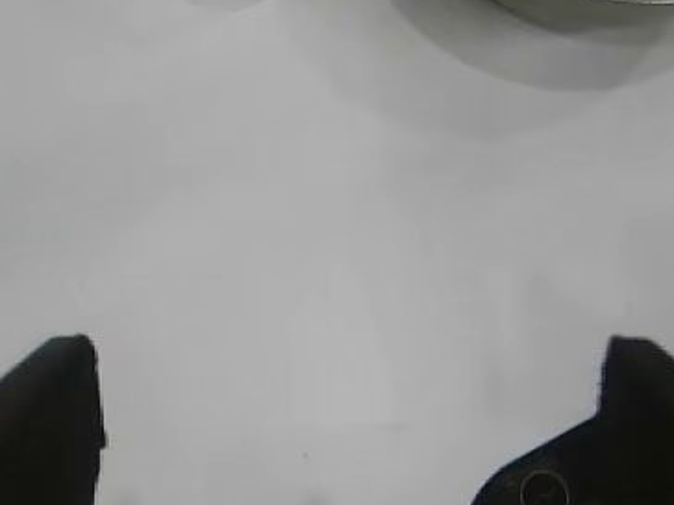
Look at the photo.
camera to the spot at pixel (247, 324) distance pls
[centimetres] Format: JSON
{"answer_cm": 43.1}
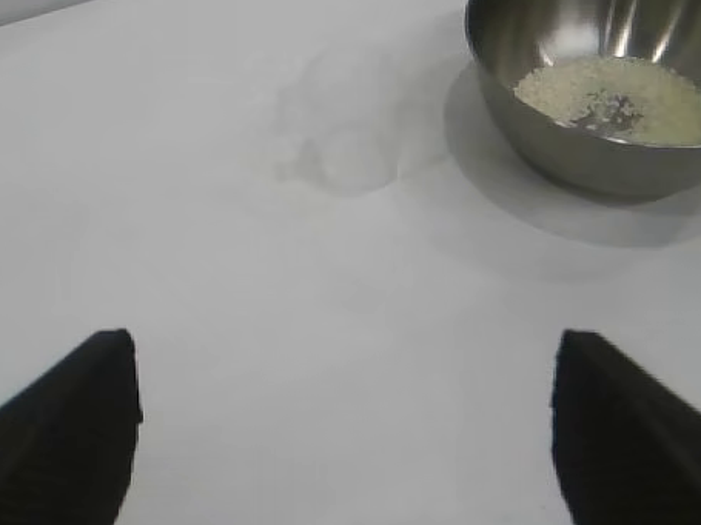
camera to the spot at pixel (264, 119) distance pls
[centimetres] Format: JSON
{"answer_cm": 56.6}
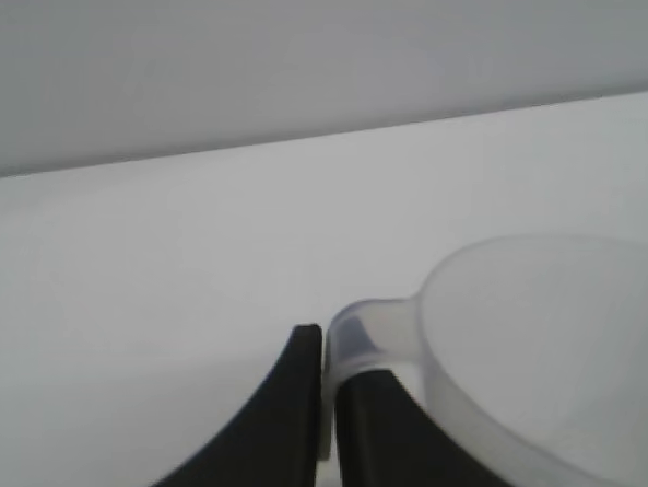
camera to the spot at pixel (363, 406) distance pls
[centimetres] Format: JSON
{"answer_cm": 8.7}
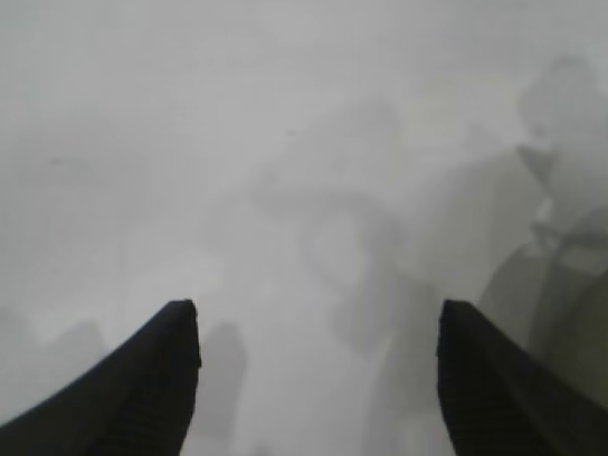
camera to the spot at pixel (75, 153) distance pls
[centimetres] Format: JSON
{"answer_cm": 24.8}
